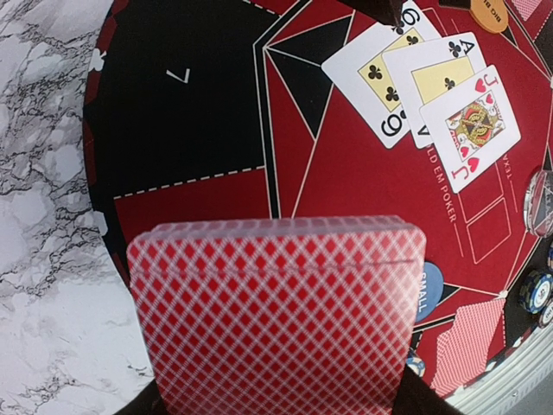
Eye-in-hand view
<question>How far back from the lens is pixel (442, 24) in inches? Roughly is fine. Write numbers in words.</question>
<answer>six inches</answer>
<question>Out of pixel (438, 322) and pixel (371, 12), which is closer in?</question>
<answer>pixel (371, 12)</answer>
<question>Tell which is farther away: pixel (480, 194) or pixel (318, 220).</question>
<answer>pixel (480, 194)</answer>
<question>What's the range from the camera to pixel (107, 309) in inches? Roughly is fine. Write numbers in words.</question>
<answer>six inches</answer>
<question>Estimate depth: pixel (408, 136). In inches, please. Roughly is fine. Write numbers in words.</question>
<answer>six inches</answer>
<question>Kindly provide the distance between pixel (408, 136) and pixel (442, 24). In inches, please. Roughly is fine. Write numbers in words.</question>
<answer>four inches</answer>
